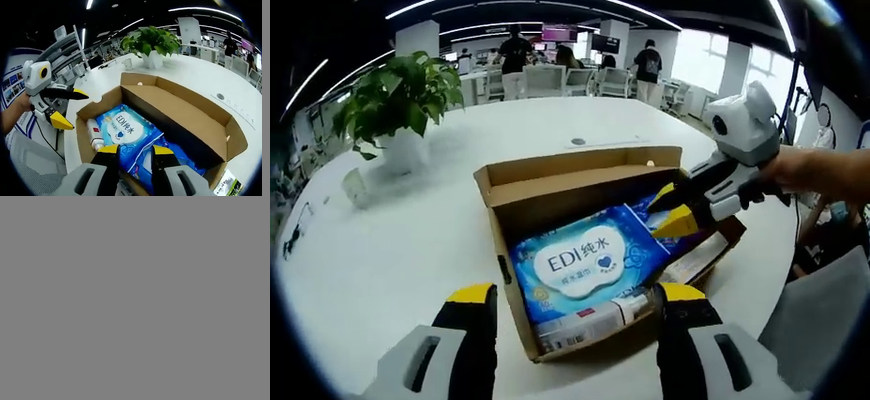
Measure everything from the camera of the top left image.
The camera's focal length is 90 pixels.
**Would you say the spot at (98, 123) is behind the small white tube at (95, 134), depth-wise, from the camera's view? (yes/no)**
yes

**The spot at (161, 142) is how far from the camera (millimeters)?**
Roughly 134 millimeters from the viewpoint.

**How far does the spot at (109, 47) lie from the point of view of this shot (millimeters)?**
Maybe 5078 millimeters.

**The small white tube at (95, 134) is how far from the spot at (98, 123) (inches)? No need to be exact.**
Just about 2 inches.

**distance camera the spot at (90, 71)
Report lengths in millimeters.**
Roughly 1145 millimeters.

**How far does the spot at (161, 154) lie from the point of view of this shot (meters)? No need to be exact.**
0.08 meters.

